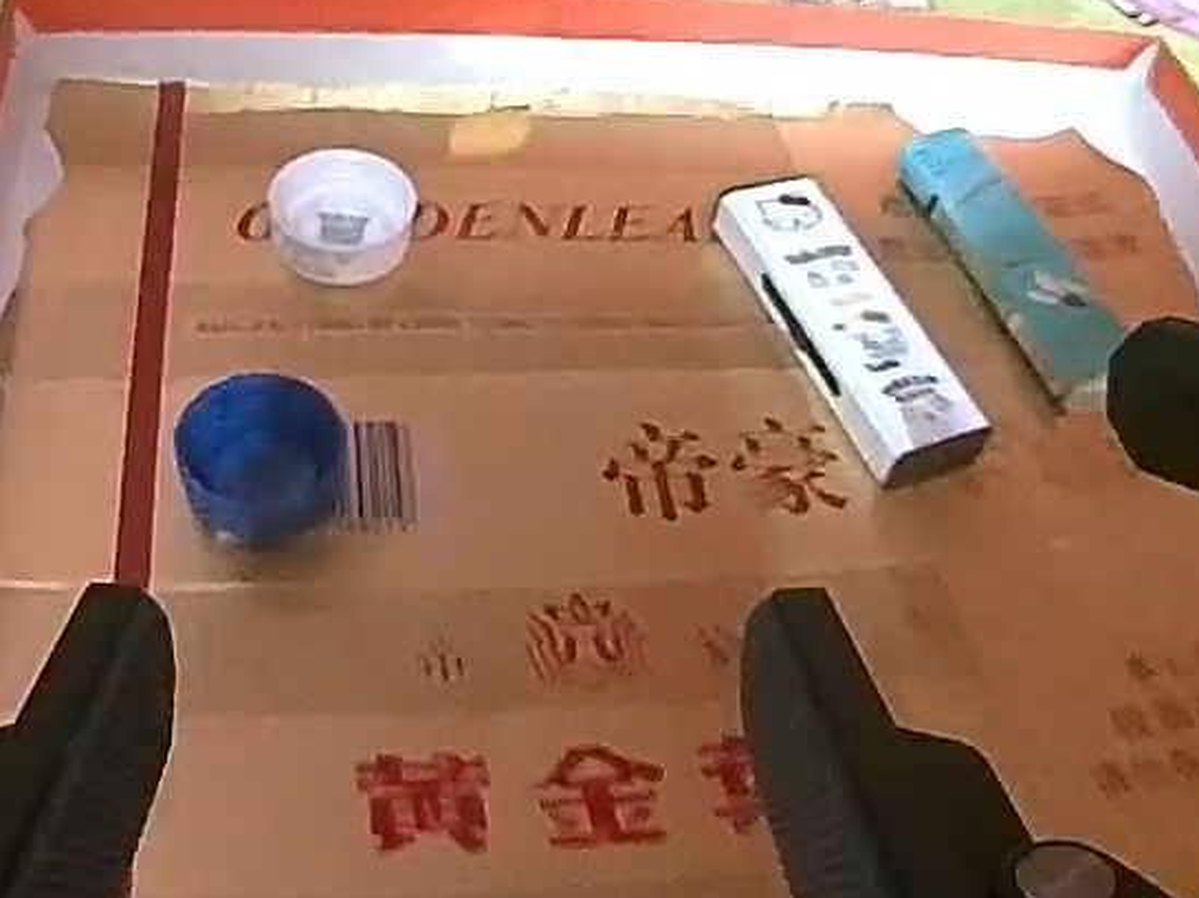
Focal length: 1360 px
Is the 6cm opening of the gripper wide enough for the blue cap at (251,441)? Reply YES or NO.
YES
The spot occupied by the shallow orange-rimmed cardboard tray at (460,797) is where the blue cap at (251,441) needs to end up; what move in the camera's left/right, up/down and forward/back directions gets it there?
right: 3.8cm / down: 5.2cm / back: 3.9cm
